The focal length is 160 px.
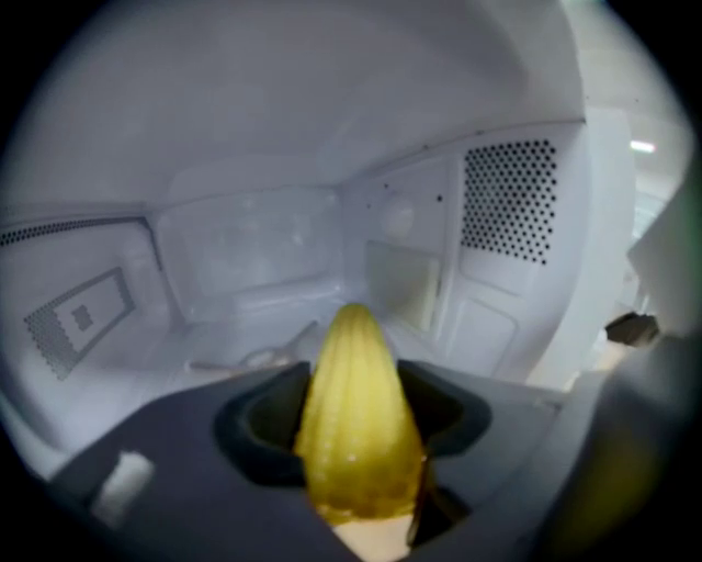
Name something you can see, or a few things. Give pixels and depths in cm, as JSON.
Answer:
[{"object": "white microwave", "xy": [253, 254], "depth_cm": 21.7}]

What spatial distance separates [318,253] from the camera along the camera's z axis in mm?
256

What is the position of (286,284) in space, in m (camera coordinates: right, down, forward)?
(-0.105, 0.007, 0.253)

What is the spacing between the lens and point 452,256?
9.9 cm

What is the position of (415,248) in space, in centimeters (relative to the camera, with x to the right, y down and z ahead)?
(5.0, -2.6, 12.7)

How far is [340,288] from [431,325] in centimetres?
17.6

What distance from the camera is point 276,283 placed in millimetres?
245

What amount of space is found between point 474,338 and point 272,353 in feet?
0.625

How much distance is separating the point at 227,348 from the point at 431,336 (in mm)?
222

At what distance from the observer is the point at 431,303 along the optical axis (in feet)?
0.401

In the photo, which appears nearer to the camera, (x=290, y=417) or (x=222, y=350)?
(x=290, y=417)

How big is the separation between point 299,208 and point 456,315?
0.745ft

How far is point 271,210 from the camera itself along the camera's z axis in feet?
0.669

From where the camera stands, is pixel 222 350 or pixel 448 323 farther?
pixel 222 350

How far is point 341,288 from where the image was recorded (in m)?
0.277

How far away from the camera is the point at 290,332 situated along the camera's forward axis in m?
0.200

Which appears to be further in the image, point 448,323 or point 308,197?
point 308,197

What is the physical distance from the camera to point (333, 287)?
0.276m
